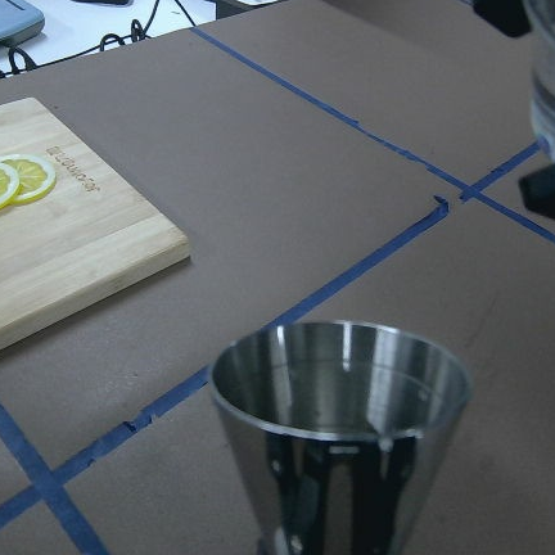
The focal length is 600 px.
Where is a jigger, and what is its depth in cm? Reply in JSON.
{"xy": [339, 413], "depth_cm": 14.2}
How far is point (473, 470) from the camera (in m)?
0.32
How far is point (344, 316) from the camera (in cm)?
39.8
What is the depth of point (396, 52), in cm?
71.9
